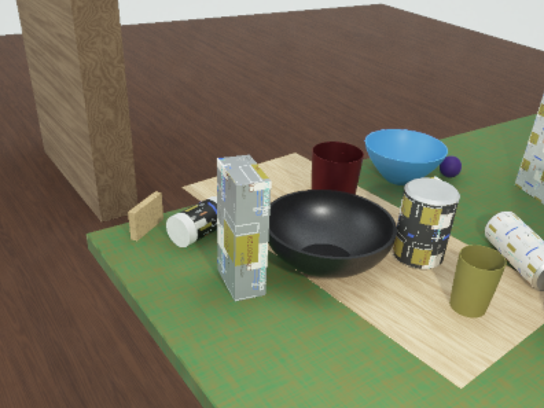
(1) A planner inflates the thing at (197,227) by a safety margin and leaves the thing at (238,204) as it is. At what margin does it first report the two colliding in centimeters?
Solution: 5.6
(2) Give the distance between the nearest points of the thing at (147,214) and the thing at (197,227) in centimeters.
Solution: 3.6
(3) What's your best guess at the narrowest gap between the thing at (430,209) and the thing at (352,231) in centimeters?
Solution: 1.0
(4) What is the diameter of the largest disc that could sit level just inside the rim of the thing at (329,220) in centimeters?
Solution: 17.2
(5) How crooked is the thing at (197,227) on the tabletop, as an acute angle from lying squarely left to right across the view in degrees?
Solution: 51
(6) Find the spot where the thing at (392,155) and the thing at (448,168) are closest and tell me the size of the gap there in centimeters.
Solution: 2.1
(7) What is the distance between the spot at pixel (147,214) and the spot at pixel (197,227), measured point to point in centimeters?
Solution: 8.4
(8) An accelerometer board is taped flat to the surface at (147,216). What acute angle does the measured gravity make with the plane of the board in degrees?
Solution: 0
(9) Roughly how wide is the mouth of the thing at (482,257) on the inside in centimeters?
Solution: 5.4
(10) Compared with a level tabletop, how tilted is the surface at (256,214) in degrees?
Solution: 90
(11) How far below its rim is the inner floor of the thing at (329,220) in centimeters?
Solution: 6.3
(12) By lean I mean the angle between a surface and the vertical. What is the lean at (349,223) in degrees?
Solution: 42
